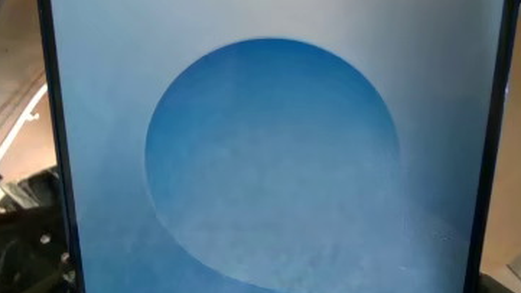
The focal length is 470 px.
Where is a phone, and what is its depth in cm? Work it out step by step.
Position in the image: (279, 6)
Edge pixels: (55, 131), (498, 131)
Span in the image = 498 - 55 = 443 px
Physical span ≈ 7.5 cm
Distance = focal length * physical span / span in the image = 470 * 7.5 / 443 = 8.0 cm
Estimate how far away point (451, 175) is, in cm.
8.0
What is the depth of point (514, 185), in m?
0.890
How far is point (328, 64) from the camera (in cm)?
7.6
